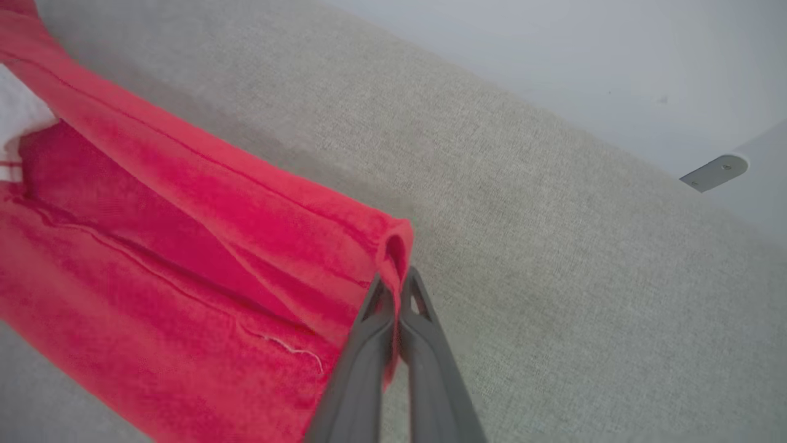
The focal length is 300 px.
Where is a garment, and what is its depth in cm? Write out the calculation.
Pixel: (189, 262)
Edges: (66, 373), (206, 133)
Size in pixels = sqrt((206 - 66)^2 + (373 - 133)^2) = 278 px
Physical size: about 16.2 cm
Distance = focal length * physical size / size in pixels = 300 * 16.2 / 278 = 17.5 cm
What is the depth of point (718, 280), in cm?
22.1
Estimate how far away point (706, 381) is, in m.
0.192
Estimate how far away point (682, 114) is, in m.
0.339
